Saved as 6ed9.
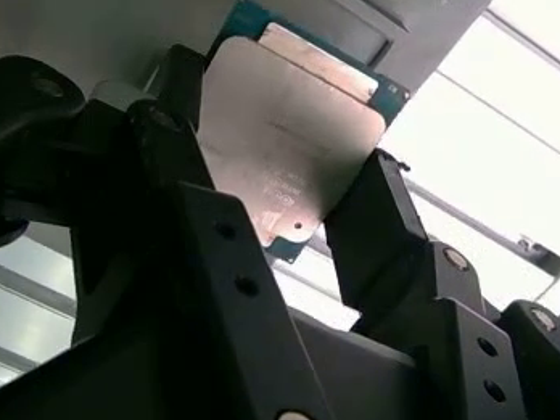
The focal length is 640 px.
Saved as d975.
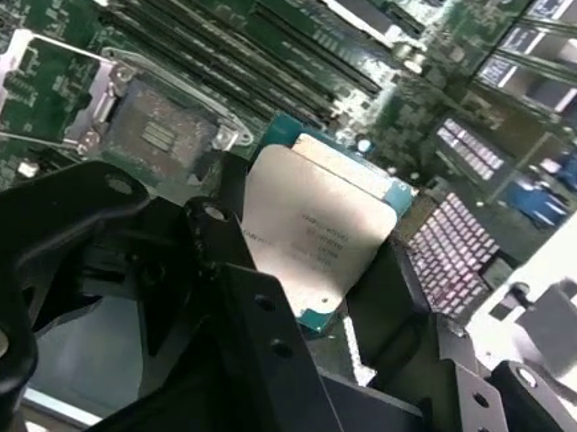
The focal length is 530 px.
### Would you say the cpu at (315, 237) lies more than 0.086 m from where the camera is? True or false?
True.

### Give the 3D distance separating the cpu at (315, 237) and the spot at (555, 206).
About 0.13 m.

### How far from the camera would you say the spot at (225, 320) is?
About 0.08 m.

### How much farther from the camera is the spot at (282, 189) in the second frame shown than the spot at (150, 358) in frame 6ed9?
0.07 m.

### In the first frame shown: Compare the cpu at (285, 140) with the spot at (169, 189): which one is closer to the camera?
The spot at (169, 189).

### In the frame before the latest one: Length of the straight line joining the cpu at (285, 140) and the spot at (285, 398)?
About 0.08 m.

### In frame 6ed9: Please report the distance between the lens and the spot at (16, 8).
About 0.18 m.

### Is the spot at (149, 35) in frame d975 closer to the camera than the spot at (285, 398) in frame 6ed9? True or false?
False.

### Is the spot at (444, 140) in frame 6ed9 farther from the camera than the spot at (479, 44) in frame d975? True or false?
False.

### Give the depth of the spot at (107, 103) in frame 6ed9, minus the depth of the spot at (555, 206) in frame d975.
-0.11 m.

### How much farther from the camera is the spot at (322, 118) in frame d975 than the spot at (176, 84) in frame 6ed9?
0.20 m.

